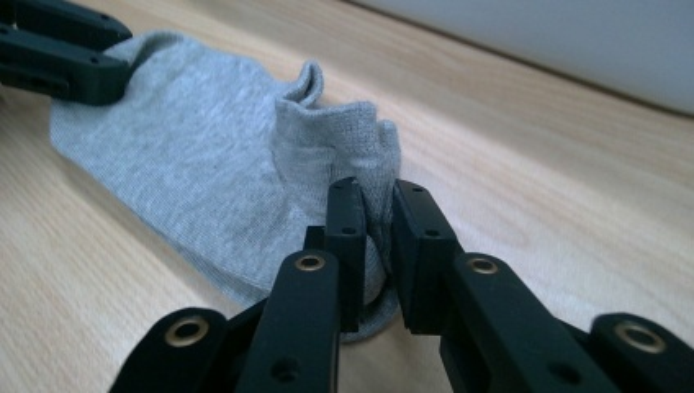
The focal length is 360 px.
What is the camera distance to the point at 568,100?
0.456 feet

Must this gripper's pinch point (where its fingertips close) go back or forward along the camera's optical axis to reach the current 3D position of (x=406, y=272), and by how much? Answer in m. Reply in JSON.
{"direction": "back", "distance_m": 0.033}

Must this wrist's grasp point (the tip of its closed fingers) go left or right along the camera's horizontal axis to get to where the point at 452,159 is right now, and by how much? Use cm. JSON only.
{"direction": "right", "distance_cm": 3.0}

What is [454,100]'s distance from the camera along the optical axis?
0.145 metres

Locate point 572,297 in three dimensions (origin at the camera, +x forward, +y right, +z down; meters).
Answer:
(0.102, 0.065, 0.029)

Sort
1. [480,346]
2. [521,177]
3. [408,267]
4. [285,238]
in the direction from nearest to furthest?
[480,346] < [408,267] < [285,238] < [521,177]

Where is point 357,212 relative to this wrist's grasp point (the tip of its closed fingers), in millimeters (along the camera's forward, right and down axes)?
(-31, -6, -3)

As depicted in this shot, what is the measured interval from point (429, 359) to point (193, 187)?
8.5cm

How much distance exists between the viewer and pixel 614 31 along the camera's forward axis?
11.9cm

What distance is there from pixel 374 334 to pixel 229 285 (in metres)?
0.041

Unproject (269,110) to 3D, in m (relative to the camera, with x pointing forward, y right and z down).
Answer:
(0.135, -0.029, -0.033)

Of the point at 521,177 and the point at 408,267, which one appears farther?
the point at 521,177

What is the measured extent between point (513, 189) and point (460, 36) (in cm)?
7.8

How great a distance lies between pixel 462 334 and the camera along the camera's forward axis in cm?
6.7

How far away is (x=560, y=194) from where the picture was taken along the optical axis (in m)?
0.119

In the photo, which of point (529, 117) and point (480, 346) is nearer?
point (480, 346)

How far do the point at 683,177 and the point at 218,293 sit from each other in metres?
0.152

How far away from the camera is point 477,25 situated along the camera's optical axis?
0.486 feet

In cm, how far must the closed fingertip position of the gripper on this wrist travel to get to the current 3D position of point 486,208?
3.9

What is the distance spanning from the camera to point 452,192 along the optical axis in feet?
0.405

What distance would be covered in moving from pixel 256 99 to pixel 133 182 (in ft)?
0.182

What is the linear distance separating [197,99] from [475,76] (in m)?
0.116

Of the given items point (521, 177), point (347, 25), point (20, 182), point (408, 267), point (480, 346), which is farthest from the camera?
point (347, 25)

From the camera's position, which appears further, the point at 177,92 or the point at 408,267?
the point at 177,92

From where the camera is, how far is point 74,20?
0.459 feet

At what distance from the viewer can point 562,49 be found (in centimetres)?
13.4

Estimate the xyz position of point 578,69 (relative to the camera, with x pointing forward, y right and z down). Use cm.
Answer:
(13.6, 9.0, -4.9)
